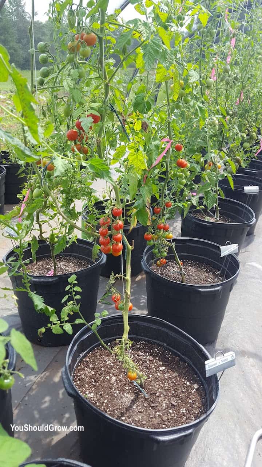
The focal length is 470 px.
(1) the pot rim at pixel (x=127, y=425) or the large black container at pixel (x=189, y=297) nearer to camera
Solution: The pot rim.
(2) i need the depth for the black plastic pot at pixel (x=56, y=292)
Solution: Approximately 6.4 feet.
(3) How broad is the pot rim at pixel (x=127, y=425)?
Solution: Approximately 1.4 feet.
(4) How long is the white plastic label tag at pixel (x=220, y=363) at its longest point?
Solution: Approximately 0.3 feet.
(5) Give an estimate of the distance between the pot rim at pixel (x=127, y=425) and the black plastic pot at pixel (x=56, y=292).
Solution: Approximately 2.5 feet.
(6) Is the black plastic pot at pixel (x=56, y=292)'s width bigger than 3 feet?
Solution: No.
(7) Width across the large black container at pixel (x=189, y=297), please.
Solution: Approximately 1.5 feet.
